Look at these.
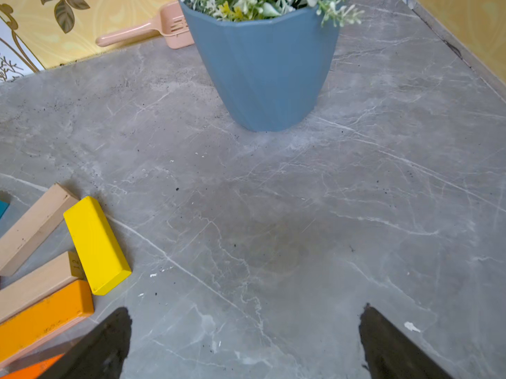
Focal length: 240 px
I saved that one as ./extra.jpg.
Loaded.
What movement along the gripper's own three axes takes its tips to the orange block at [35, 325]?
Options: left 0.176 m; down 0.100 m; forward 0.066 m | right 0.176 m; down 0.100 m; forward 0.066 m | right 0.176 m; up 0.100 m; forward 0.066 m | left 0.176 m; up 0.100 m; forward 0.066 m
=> left 0.176 m; down 0.100 m; forward 0.066 m
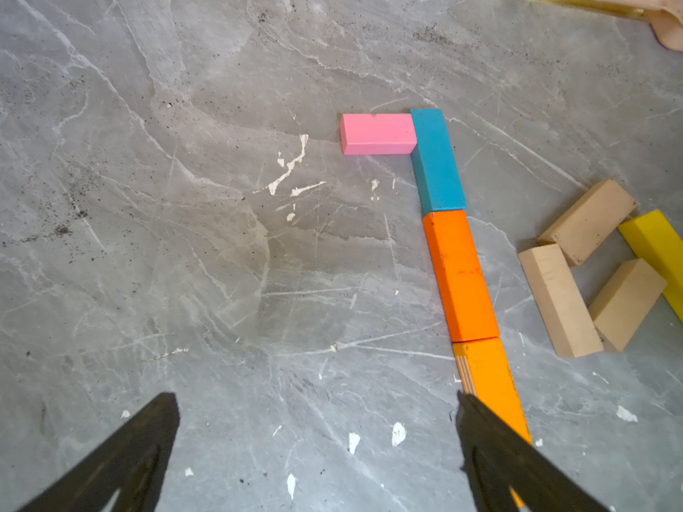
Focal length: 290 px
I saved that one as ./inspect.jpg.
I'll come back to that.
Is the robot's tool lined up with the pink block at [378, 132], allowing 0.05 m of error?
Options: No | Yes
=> No
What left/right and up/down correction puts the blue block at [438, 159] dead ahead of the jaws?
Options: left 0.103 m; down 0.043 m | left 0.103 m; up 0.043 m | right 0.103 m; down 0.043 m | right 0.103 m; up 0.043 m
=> right 0.103 m; up 0.043 m
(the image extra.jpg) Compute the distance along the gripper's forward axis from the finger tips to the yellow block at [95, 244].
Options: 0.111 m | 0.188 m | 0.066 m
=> 0.111 m
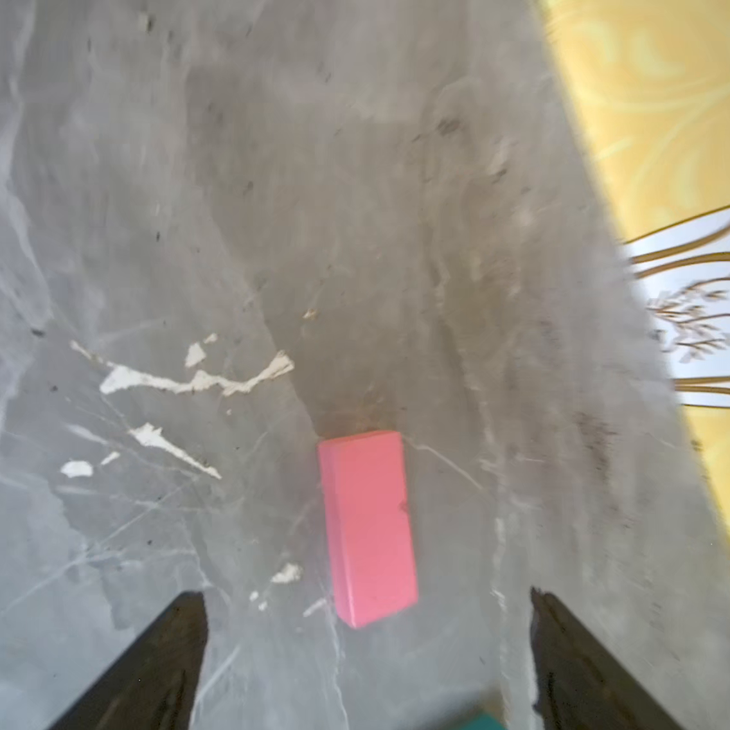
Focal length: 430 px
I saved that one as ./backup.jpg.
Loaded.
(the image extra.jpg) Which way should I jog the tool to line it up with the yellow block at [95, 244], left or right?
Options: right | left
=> left
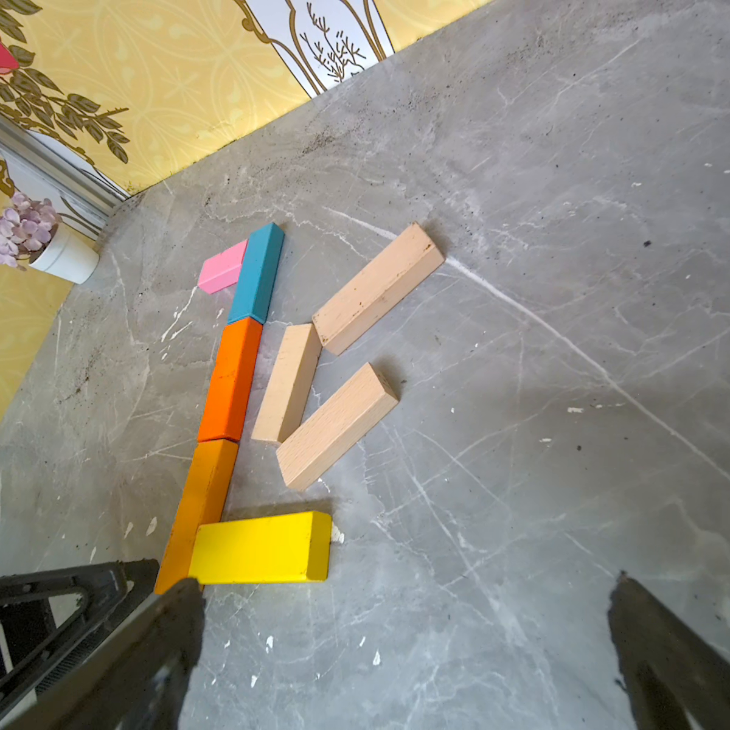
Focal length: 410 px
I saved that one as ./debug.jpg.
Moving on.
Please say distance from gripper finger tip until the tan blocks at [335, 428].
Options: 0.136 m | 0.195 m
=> 0.136 m
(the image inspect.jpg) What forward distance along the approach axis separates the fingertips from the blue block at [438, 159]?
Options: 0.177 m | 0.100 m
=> 0.177 m
